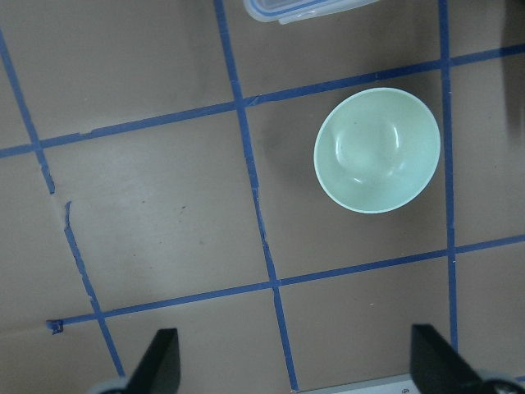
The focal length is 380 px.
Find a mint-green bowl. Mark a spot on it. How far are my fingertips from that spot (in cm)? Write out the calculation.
Where the fingertips would meet: pixel (292, 334), depth ≈ 16.0 cm
Mint-green bowl: pixel (377, 149), depth ≈ 45.5 cm
Forward = object depth − fingertip depth = 45.5 − 16.0 = 29.5 cm
Right of the fingertips ≈ 12.3 cm
Down from the fingertips ≈ -11.4 cm
Distance = √(forward² + right² + down²) = √(29.5² + 12.3² + (-11.4)²) = 33.9 cm
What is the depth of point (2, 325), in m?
0.532
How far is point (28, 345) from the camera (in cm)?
54.3
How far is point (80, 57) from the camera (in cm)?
42.4
